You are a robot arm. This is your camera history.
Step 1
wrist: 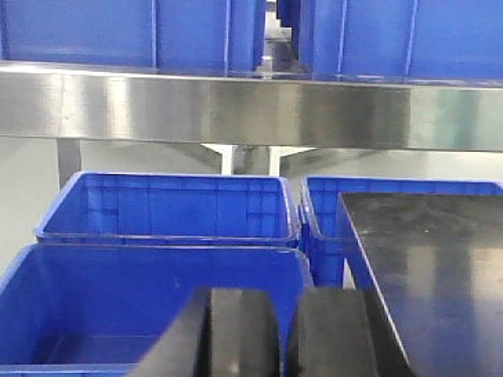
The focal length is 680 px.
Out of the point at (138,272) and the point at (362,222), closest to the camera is the point at (362,222).
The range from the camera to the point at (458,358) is 14.9in.
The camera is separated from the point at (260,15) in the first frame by 24.3in.
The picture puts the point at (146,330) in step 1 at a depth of 41.5in.
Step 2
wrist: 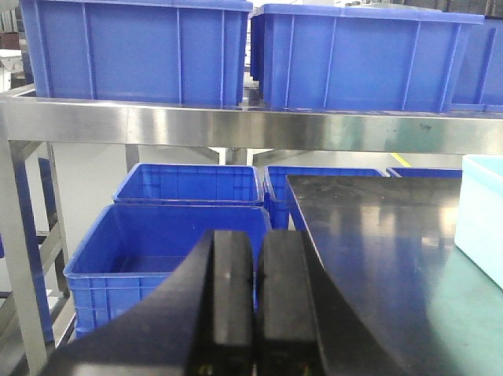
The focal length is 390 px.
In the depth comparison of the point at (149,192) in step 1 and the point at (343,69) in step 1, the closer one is the point at (343,69) in step 1.
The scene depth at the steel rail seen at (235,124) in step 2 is 22.8in.
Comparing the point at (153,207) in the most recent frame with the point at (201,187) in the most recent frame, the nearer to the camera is the point at (153,207) in the most recent frame.
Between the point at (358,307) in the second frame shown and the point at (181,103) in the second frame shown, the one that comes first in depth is the point at (358,307) in the second frame shown.
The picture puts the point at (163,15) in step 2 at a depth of 22.0in.
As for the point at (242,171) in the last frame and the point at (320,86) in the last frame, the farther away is the point at (242,171) in the last frame.
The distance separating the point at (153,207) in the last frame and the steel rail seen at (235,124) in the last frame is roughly 20.0in.
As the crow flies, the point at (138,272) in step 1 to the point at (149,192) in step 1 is 11.8in.
